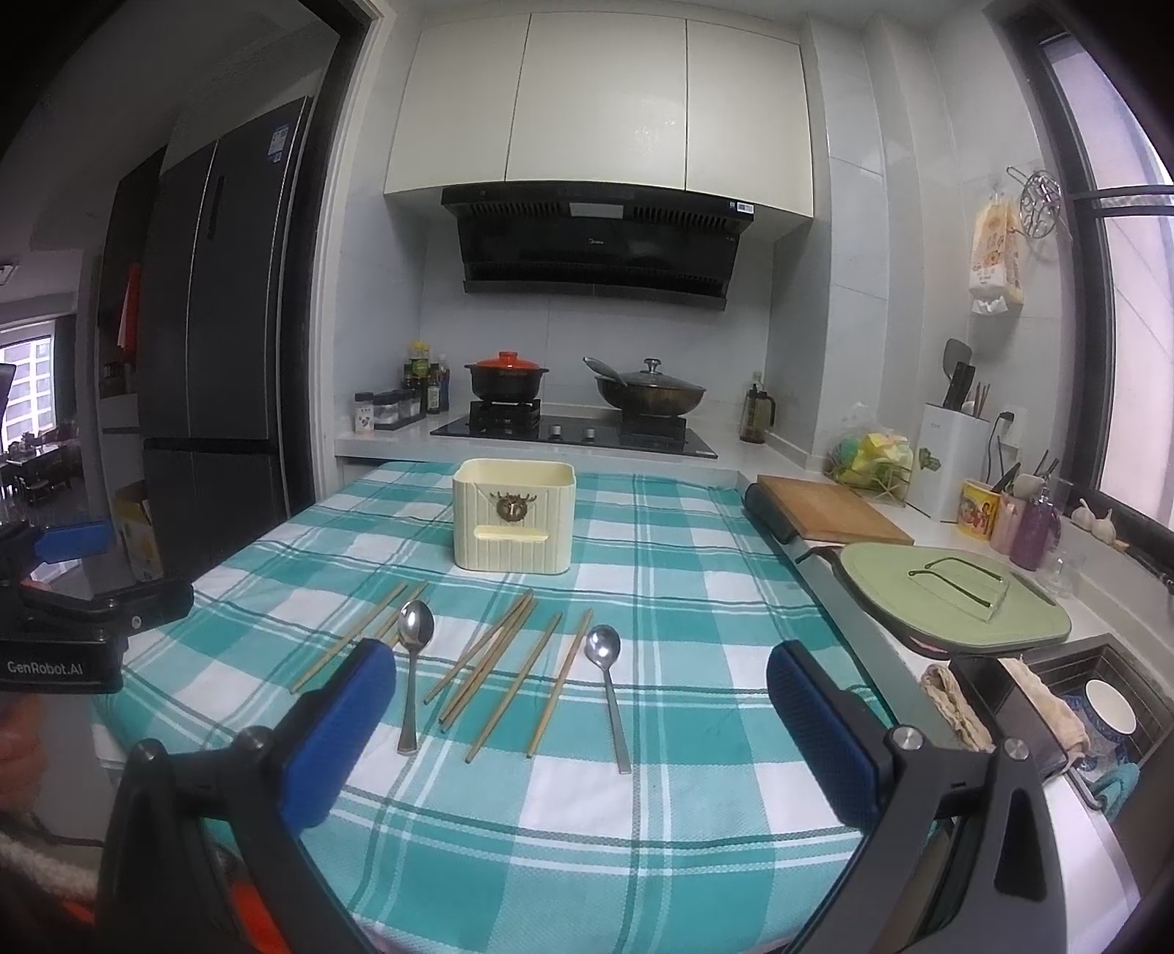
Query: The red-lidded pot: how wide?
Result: ~20.1 cm
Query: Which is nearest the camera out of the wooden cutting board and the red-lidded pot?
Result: the wooden cutting board
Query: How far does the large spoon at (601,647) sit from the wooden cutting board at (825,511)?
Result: ~48.6 cm
